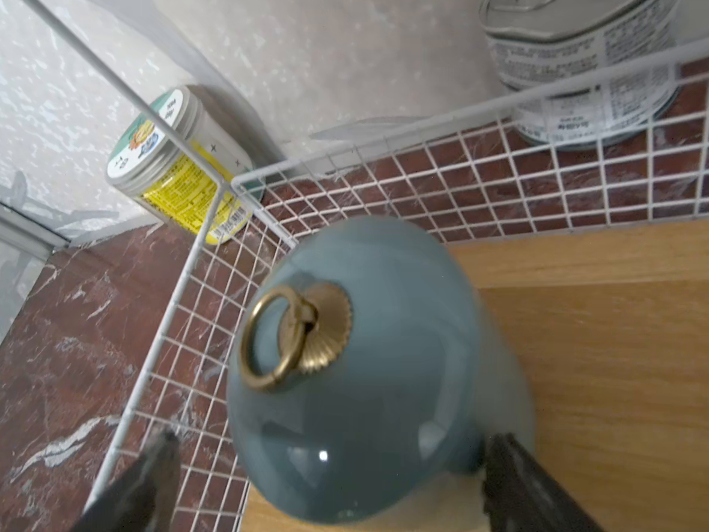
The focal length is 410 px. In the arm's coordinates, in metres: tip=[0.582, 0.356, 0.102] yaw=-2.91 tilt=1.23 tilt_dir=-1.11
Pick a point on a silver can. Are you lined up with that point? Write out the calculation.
Silver can: at (577, 6)
Spot straight below the gripper: (332, 451)
Offset right in the picture ≈ 0.099 m
Offset up in the picture ≈ 0.142 m
Picture right, in the arm's axes = (cos(yaw), sin(yaw)) = (cos(-2.91), sin(-2.91)) = (-0.973, -0.230)
Picture up, in the arm's axes = (-sin(yaw), cos(yaw)) = (0.230, -0.973)
Move = offset right × picture right + offset up × picture up = 0.099 × (-0.973, -0.230) + 0.142 × (0.230, -0.973) = (-0.064, -0.161) m
Goal = tip + move = (0.582, 0.356) + (-0.064, -0.161) = (0.518, 0.195) m
Length of the move = √((-0.064)² + (-0.161)²) = 0.173 m
Lined up (within 0.02 m)? 0.173 ≥ 0.02, so no
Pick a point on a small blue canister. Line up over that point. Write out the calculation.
Small blue canister: at (377, 385)
Spot straight below the gripper: (332, 451)
Offset right in the picture ≈ 0.018 m
Offset up in the picture ≈ 0.008 m
Picture right, in the arm's axes = (cos(yaw), sin(yaw)) = (cos(-2.91), sin(-2.91)) = (-0.973, -0.230)
Picture up, in the arm's axes = (-sin(yaw), cos(yaw)) = (0.230, -0.973)
Move = offset right × picture right + offset up × picture up = 0.018 × (-0.973, -0.230) + 0.008 × (0.230, -0.973) = (-0.016, -0.012) m
Goal = tip + move = (0.582, 0.356) + (-0.016, -0.012) = (0.566, 0.344) m
Length of the move = √((-0.016)² + (-0.012)²) = 0.02000 m
Lined up to begin with (within 0.02 m)? 0.02000 ≥ 0.02, so no
